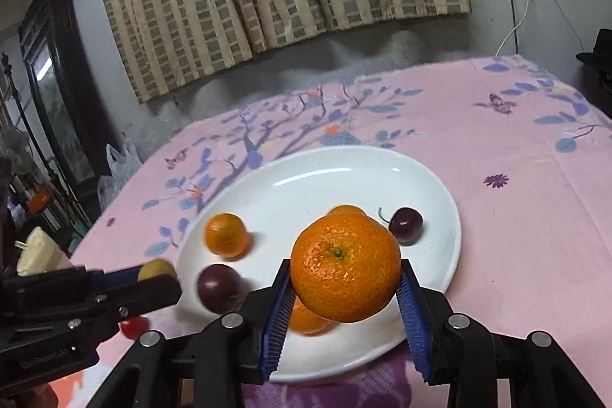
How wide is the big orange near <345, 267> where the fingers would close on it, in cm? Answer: 4.2 cm
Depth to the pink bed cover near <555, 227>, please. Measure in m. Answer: 0.195 m
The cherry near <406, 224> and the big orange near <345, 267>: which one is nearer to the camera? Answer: the big orange
